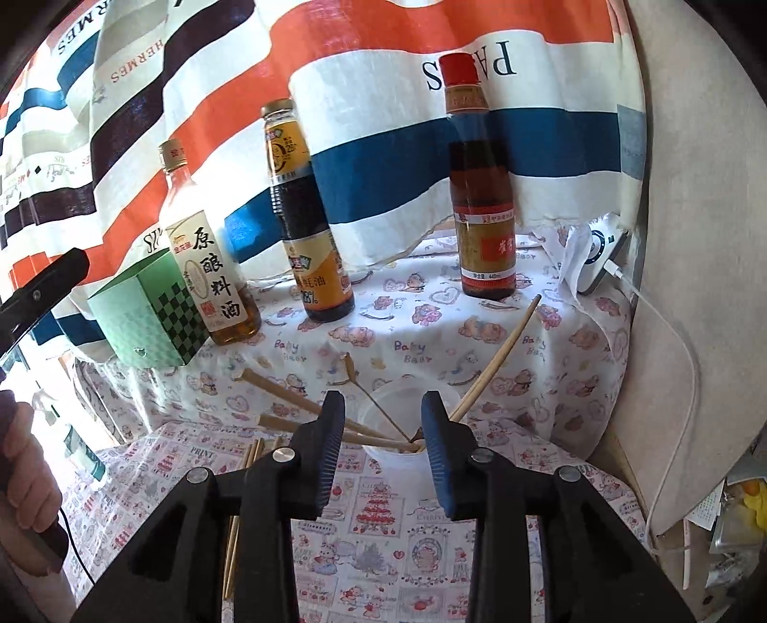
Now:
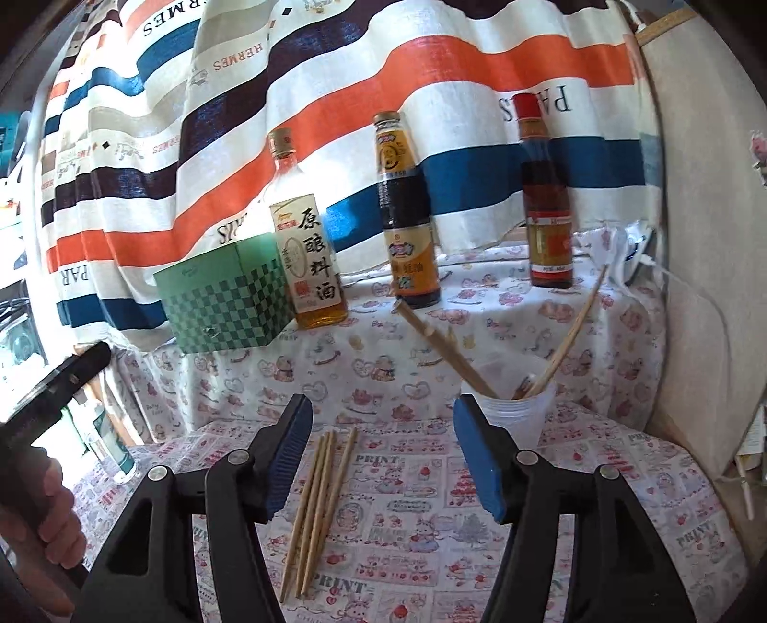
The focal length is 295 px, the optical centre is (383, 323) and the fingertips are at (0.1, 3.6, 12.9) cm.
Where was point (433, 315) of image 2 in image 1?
[335, 335]
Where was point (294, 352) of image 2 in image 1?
[212, 369]
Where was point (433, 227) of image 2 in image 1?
[332, 235]
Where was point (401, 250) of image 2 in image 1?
[299, 264]
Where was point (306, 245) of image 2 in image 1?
[203, 266]
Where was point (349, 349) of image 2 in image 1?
[259, 367]
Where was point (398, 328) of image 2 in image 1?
[300, 349]
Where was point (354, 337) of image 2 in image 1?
[261, 357]
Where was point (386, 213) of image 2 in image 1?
[281, 220]
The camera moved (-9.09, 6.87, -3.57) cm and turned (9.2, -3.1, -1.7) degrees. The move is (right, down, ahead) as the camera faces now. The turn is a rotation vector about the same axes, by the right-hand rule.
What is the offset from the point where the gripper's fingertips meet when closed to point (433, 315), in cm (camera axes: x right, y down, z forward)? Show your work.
Match in image 1: (335, 335)
Lens distortion: small
Corrected for the turn = (335, 335) rotated by (-9.2, 3.1, 1.7) degrees = (349, 382)
Disparity in x = 349 - 433 = -84 px
Pixels from centre = 349 - 383 = -34 px
Depth = (focal length * move right - pixels from centre * move ahead) / disparity = (295 * (-9.09) - (-34) * (-3.57)) / (-84) = (-2681.55 - 121.38) / (-84) = -2802.93 / (-84) = 33.4 cm
Right of the camera = (x - centre x) * depth / focal length = (433 - 383) * 33.4 / 295 = 5.7 cm
Down from the camera = (y - centre y) * depth / focal length = (315 - 323) * 33.4 / 295 = -0.9 cm
From the fingertips = (right, down, depth) - fingertips = (5.7, -0.9, 33.4) - (0.1, 3.6, 12.9) = (5.6, -4.5, 20.5) cm
Would the fingertips close on that exact spot? no
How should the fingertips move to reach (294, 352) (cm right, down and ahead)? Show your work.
Match in image 1: (212, 369)
Lens distortion: too large to triangulate
Estimated depth ≈ 36.5 cm
Right of the camera ≈ -11.5 cm
Down from the camera ≈ 3.8 cm
From the fingertips = (right, down, depth) - fingertips = (-11.5, 3.8, 36.5) - (0.1, 3.6, 12.9) = (-11.6, 0.2, 23.6) cm
Would the fingertips close on that exact spot? no
